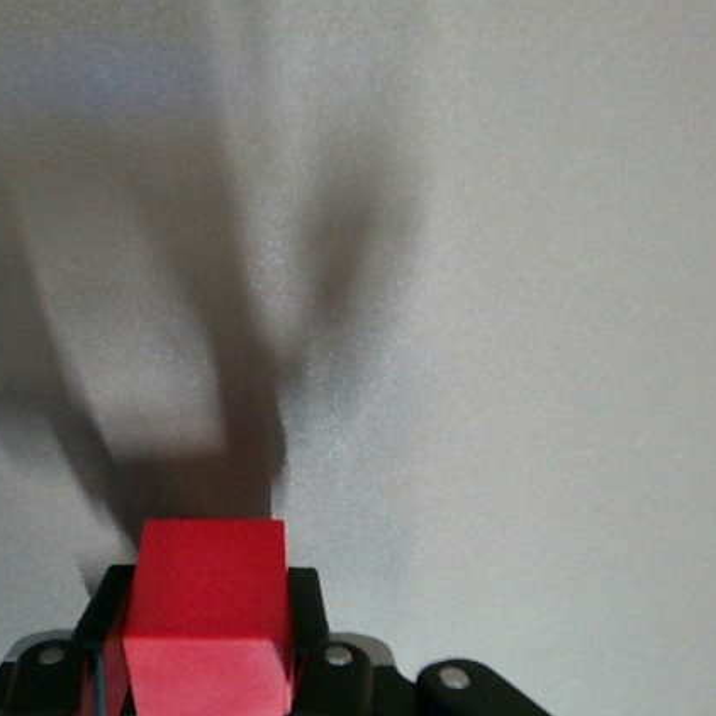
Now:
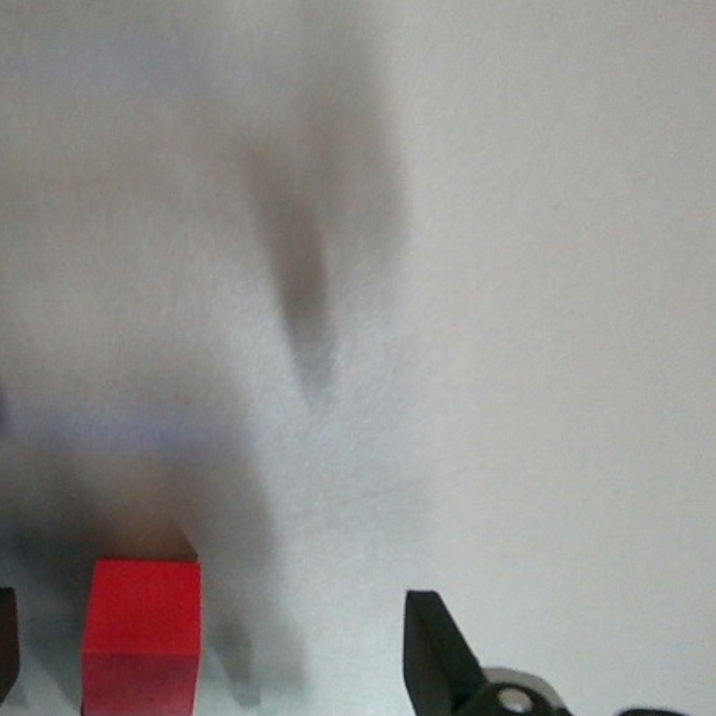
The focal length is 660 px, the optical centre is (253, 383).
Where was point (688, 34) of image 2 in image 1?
out of view
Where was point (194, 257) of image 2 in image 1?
[357, 107]
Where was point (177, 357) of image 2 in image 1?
[301, 253]
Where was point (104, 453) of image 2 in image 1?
[179, 377]
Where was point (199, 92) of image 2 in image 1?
out of view
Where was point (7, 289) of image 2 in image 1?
[96, 122]
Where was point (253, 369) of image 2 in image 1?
[393, 281]
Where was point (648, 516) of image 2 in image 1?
out of view
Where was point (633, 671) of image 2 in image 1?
out of view
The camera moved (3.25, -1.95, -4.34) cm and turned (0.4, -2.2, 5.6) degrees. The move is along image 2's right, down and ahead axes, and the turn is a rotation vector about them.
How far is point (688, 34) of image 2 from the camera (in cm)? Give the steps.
Same point in image 1: out of view, so can't triangulate
Depth: about 13.9 cm
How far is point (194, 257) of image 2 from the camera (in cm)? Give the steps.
Same point in image 1: (357, 107)
Lens distortion: small
Corrected for the turn = (357, 107) rotated by (-0.4, 2.2, -5.6) degrees = (355, 101)
Parallax in x = 355 - 194 = 161 px
Pixels from centre = 355 - 253 = 102 px
Depth = (focal length * move right - pixels from centre * move ahead) / parallax = (660 * 3.25 - 102 * (-4.34)) / 161 = (2145 - (-442.68)) / 161 = 2587.68 / 161 = 16.1 cm
